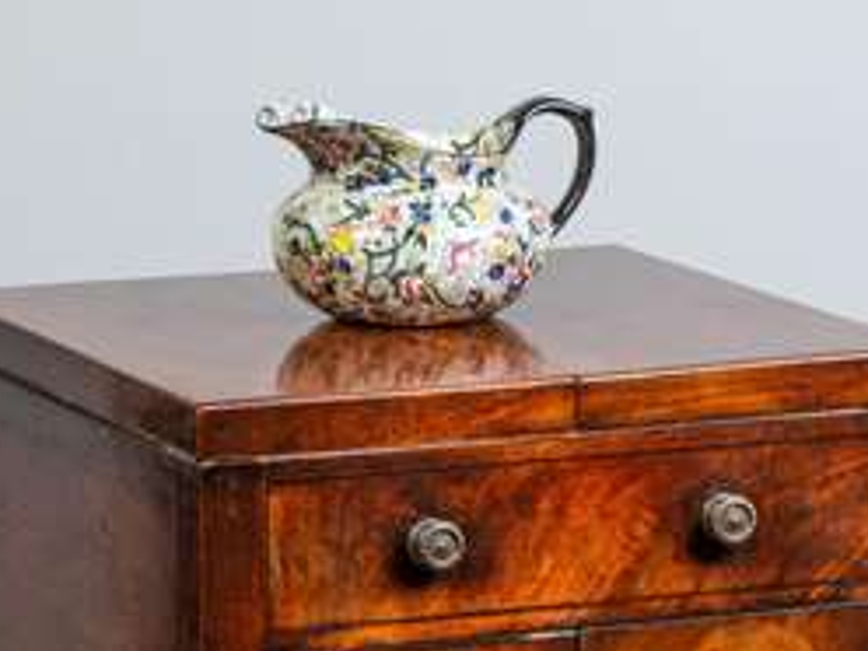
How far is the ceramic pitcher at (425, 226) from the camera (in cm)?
357.3
